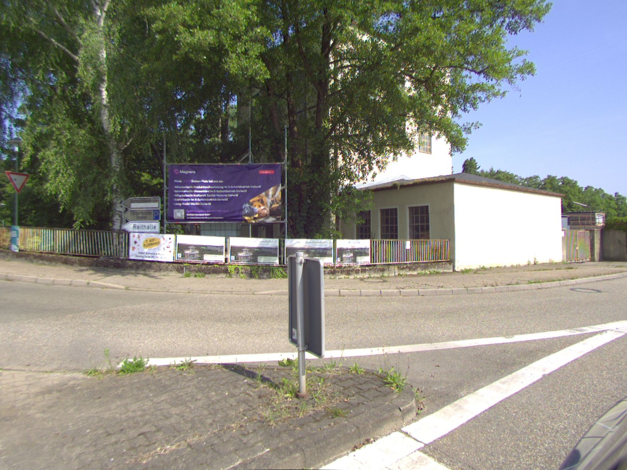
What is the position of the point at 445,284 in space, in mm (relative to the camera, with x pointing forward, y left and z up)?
(10465, -3480, -1267)

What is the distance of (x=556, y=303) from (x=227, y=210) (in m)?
8.57

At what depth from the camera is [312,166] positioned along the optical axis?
1294 centimetres

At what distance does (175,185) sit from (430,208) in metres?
9.73

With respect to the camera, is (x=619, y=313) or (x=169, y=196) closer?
(x=619, y=313)

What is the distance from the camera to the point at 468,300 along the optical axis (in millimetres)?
8784

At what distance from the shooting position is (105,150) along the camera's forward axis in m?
12.2

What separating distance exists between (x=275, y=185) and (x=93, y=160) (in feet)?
22.5

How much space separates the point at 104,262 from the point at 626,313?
12.7 metres

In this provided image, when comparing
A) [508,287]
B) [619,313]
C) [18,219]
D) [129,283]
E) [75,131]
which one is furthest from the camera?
[18,219]

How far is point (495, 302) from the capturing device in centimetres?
859

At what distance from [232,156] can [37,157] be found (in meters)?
7.50

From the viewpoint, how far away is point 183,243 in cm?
1106

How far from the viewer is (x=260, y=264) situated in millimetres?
11097

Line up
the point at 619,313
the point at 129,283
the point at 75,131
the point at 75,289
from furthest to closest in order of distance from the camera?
the point at 75,131 → the point at 129,283 → the point at 75,289 → the point at 619,313

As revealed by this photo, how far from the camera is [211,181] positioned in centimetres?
1151

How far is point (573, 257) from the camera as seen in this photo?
22.9 metres

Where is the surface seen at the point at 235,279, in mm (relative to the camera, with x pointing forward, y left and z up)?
(10503, 2136, -1172)

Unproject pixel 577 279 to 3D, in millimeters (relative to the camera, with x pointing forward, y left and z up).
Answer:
(12648, -8276, -1355)

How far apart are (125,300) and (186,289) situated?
61.7 inches

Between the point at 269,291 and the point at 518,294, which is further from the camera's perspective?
the point at 518,294

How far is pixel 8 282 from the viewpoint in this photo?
935 centimetres

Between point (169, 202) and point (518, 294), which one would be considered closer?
point (518, 294)
